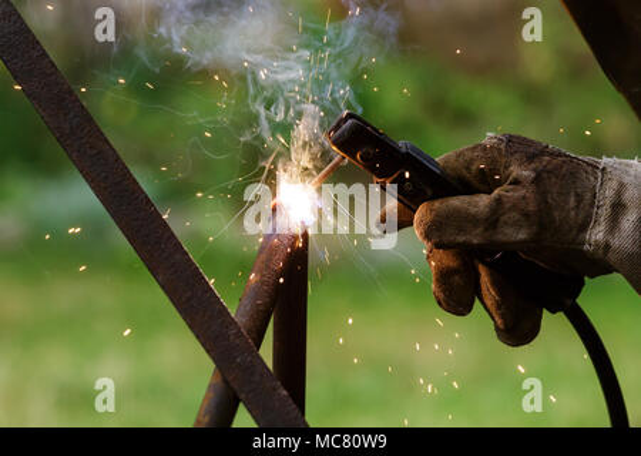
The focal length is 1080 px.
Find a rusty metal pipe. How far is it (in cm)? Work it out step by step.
Position in the image: (251, 321)
Edge pixels: (208, 426), (285, 234)
Span in the image = sqrt((285 - 208)^2 + (426 - 234)^2) = 207 px
Physical span: about 15.3 cm
Depth = focal length * physical span / span in the image = 1080 * 15.3 / 207 = 79.8 cm
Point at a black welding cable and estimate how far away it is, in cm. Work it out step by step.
Position in the image: (600, 365)
Edge pixels: (574, 301), (626, 426)
Span in the image = sqrt((626 - 574)^2 + (426 - 301)^2) = 135 px
Physical span: about 11.0 cm
Depth = focal length * physical span / span in the image = 1080 * 11.0 / 135 = 88.0 cm
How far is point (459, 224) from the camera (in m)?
0.812
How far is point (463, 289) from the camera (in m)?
0.897
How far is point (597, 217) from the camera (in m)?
0.800
